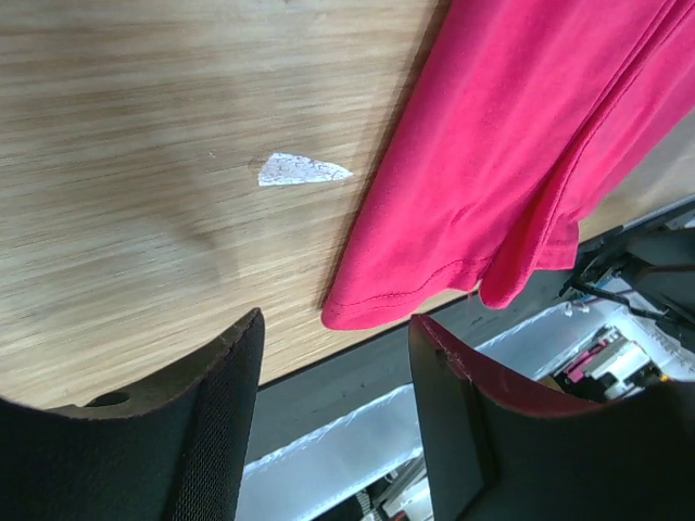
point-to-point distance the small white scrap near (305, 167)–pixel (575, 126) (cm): 13
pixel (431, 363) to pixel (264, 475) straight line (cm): 29
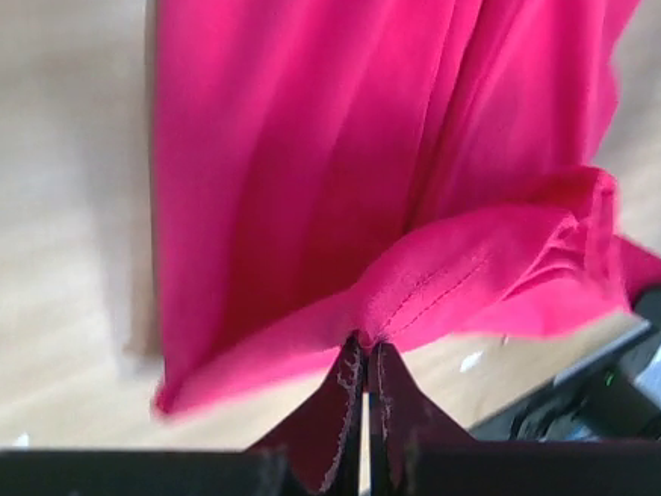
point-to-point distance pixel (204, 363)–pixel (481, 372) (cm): 23
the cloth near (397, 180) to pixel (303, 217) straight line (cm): 4
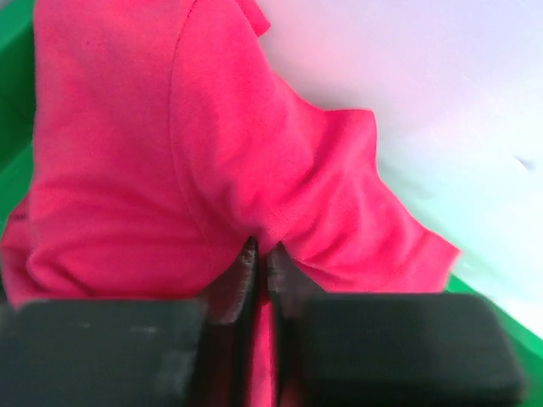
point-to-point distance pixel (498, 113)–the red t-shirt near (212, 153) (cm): 12
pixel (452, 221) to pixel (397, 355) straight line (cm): 21
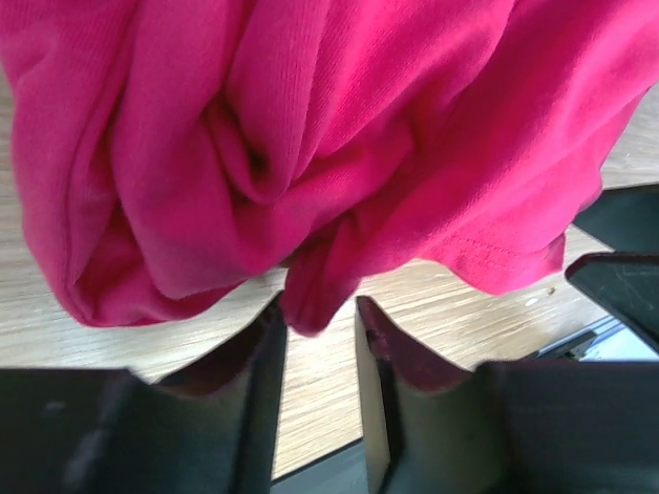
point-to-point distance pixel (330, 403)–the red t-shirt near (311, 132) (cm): 18
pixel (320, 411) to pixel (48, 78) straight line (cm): 21
